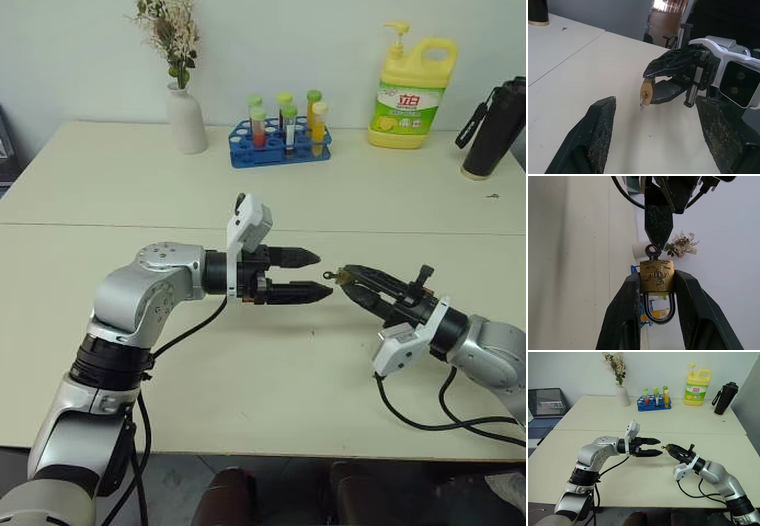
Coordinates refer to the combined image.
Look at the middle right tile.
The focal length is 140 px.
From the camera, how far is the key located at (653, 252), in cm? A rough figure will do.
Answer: About 11 centimeters from the camera.
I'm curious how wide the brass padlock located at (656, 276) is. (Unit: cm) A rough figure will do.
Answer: I'd estimate 2 centimeters.
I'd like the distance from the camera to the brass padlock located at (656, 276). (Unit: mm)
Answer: About 95 millimeters from the camera.
